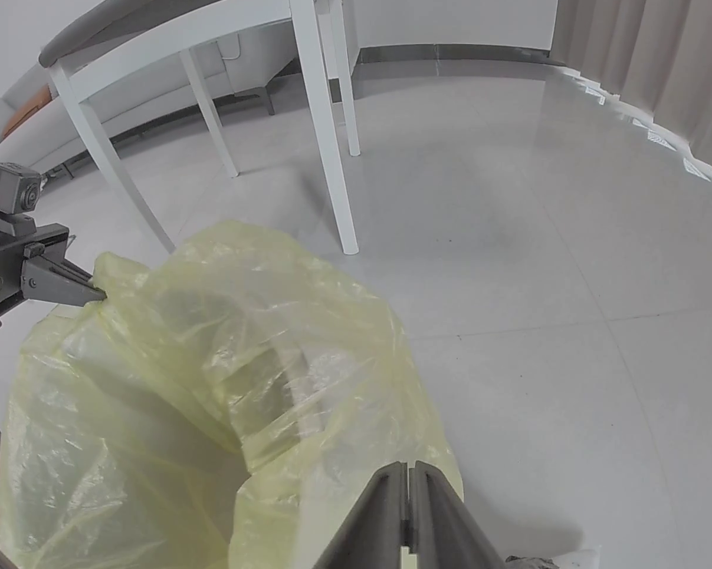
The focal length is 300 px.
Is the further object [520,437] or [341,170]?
[341,170]

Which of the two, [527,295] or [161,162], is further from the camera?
[161,162]

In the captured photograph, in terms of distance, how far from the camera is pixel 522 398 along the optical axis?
0.311m

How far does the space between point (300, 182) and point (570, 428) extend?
709mm

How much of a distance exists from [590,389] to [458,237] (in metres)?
0.320

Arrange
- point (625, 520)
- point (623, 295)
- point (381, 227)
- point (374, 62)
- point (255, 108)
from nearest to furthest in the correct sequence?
point (625, 520) < point (623, 295) < point (381, 227) < point (255, 108) < point (374, 62)

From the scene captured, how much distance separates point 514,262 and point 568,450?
0.294 metres

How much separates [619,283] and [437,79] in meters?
1.234

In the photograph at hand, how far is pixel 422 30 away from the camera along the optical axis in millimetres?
1387

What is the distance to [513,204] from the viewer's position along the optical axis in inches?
21.44

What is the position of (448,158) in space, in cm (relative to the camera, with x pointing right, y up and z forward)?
(21.6, 31.0, 69.6)

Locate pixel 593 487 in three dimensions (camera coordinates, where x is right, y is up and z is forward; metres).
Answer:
(0.250, -0.218, 0.223)

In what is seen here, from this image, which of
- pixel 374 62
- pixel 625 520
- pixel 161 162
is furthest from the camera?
pixel 374 62

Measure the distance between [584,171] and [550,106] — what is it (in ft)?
1.696

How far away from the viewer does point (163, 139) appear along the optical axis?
1.247 meters

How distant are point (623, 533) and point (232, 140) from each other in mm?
1354

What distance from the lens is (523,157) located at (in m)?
0.667

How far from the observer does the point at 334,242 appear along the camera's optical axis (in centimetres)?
55.0

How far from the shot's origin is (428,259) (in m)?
0.483

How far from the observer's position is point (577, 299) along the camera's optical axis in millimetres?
380

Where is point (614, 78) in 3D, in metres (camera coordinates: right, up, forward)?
(1.082, 0.948, 0.905)

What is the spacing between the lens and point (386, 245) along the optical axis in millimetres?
521

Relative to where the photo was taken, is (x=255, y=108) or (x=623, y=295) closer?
(x=623, y=295)
